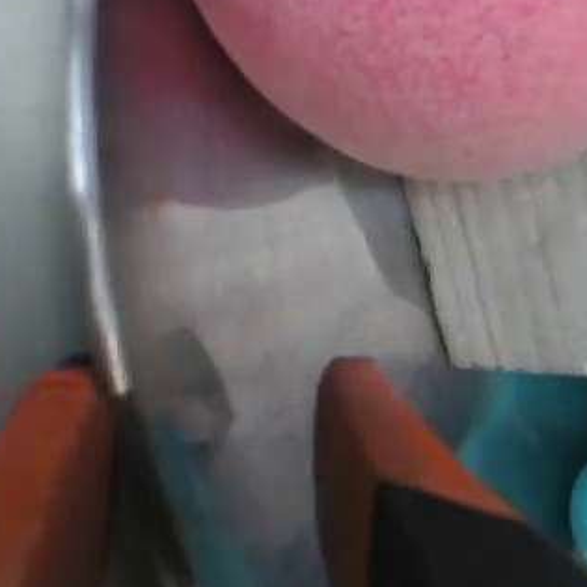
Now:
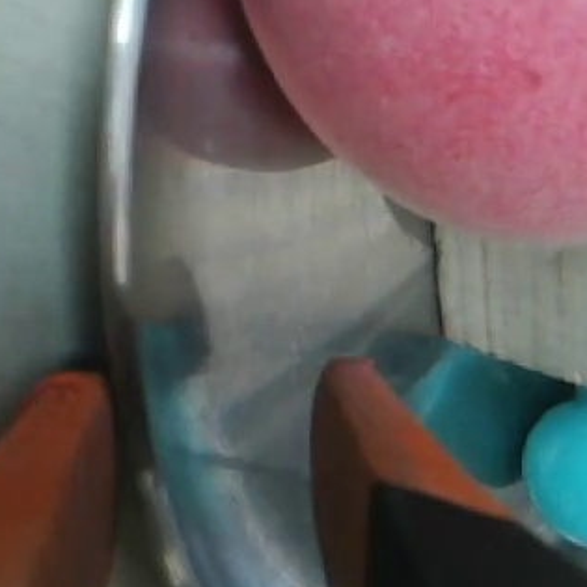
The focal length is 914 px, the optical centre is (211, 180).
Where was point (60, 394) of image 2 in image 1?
on the gripper
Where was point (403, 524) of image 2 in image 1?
on the gripper
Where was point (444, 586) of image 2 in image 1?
on the gripper
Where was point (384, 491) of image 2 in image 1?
on the gripper
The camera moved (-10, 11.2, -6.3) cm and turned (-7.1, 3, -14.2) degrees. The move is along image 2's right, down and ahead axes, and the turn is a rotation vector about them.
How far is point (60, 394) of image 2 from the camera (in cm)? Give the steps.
In image 1: it moves with the camera, so can't triangulate
Depth by eye: about 10.2 cm
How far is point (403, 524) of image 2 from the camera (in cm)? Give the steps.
In image 1: it moves with the camera, so can't triangulate
Depth by eye: about 8.2 cm
